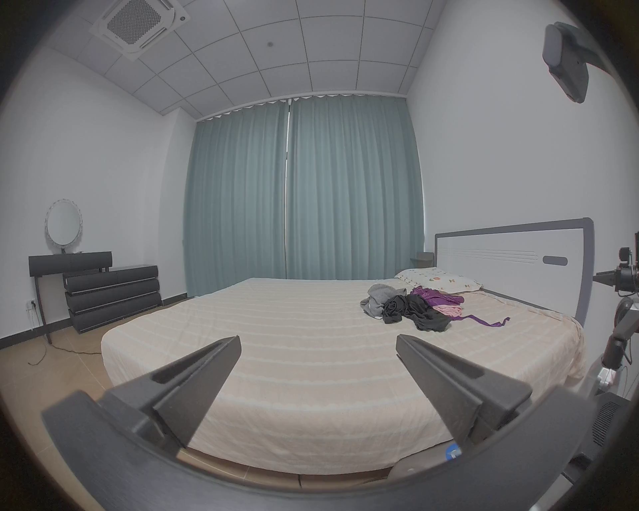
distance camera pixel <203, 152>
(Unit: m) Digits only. 2.090
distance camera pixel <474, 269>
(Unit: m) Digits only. 1.022
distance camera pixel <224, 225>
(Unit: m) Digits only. 2.101
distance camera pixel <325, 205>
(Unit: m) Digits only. 1.977
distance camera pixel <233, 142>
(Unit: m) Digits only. 2.041
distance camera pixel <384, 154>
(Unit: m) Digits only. 1.884
